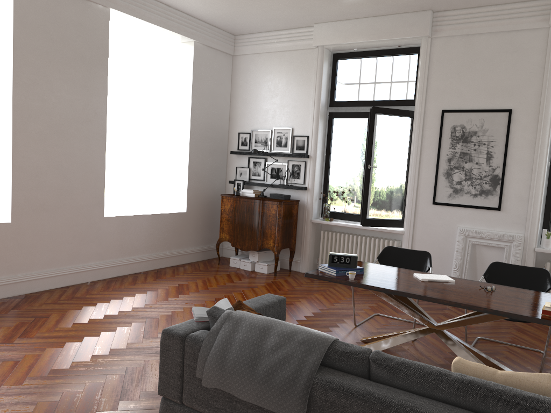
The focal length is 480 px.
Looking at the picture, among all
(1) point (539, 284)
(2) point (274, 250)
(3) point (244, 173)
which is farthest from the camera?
(3) point (244, 173)

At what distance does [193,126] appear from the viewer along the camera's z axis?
789cm

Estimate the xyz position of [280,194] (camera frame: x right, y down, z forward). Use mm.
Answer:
(75, -370, 7831)

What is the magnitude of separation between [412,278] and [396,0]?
3.87 meters

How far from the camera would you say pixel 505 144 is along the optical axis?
6.22 meters

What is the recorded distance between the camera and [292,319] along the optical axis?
5434 millimetres

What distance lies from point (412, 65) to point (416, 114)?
0.85m

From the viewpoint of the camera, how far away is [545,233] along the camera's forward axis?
610 cm

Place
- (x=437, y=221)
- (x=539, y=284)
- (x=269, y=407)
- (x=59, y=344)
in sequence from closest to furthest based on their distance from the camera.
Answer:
(x=269, y=407)
(x=59, y=344)
(x=539, y=284)
(x=437, y=221)

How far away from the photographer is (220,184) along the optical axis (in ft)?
28.4

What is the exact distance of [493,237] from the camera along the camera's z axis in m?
6.31

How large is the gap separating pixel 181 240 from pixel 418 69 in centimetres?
458

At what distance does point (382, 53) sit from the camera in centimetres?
733

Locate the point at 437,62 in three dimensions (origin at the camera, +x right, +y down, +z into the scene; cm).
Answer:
(226, -215, 665)

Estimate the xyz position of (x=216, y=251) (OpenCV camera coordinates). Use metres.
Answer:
(-1.00, 0.59, 8.13)

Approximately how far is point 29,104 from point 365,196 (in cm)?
455

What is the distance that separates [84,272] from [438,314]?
15.3 ft

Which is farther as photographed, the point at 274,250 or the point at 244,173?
the point at 244,173

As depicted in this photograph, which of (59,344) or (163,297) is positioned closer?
(59,344)

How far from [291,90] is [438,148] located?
2.63 m

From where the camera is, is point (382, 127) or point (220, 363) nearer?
point (220, 363)

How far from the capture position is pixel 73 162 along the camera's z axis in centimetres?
611

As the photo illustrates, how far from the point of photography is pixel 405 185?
718 cm
